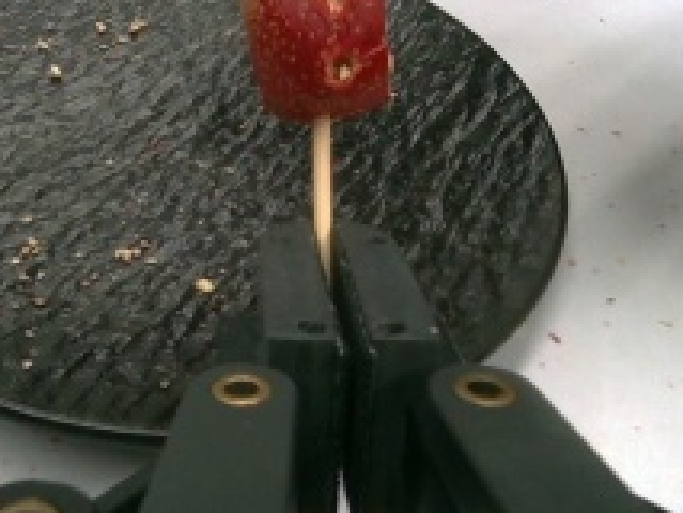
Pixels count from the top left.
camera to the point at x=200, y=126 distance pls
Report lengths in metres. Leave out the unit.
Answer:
0.208
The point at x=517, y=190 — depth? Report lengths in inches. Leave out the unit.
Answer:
7.8
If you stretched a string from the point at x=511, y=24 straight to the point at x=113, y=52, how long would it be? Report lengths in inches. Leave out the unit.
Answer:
6.7
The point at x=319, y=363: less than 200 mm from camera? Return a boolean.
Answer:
true
